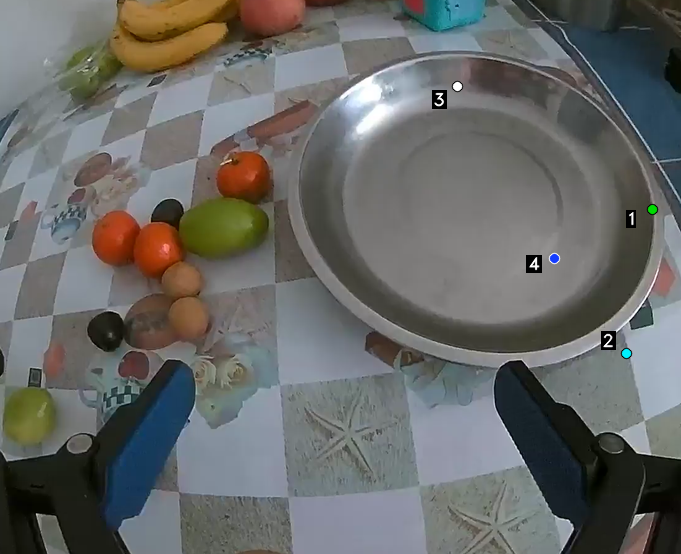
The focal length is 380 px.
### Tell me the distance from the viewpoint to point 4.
The z-distance from the camera to point 4 is 20.6 centimeters.

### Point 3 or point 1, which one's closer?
Looking at point 1 and point 3, what sits nearer the lens is point 1.

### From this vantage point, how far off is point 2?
Seen from the camera, point 2 lies at a depth of 17.2 centimeters.

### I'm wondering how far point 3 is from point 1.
The segment joining point 1 and point 3 has a length of 17.4 centimeters.

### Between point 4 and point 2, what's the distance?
Point 4 and point 2 are 7.5 centimeters apart.

